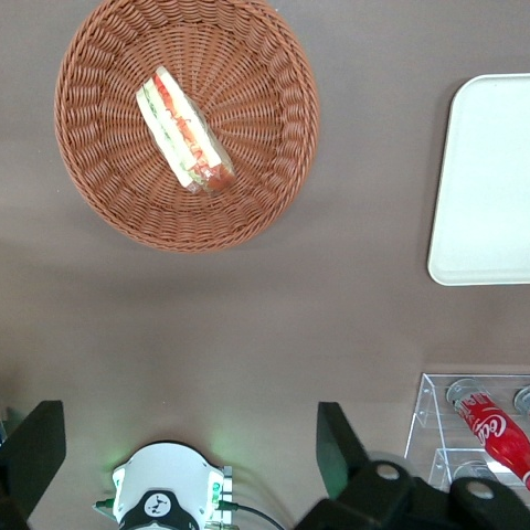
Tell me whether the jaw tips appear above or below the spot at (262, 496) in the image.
above
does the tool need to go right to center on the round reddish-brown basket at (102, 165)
no
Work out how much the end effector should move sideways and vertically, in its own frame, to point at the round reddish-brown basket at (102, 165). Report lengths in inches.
left by 5.4, up by 4.7
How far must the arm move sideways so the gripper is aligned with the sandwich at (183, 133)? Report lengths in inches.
left by 1.1
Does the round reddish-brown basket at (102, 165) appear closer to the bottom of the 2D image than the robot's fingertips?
no
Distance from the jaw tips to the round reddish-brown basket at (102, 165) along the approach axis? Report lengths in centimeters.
38.6
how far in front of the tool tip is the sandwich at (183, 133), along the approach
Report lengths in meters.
0.298
